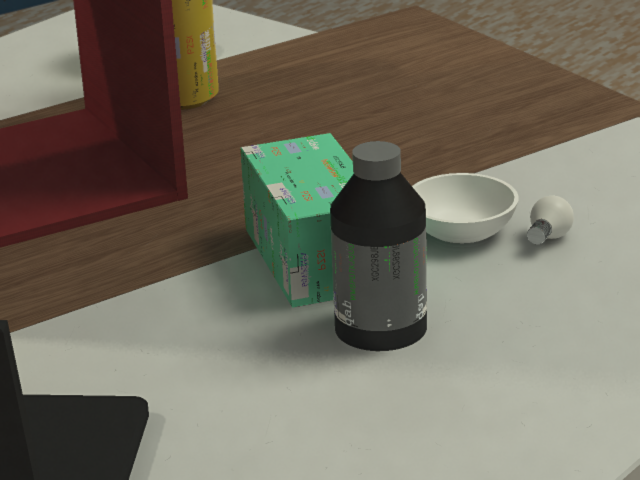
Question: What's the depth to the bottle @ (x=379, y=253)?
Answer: 105.1cm

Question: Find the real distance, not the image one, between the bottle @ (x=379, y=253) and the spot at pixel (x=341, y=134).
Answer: 34.9cm

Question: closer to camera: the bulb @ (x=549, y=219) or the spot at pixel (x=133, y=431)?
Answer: the spot at pixel (x=133, y=431)

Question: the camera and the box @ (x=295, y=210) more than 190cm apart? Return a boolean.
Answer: false

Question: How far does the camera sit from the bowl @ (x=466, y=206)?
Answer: 124.5cm

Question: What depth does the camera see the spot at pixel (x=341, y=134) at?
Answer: 138.6cm

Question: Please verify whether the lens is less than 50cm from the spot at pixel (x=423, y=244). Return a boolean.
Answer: false

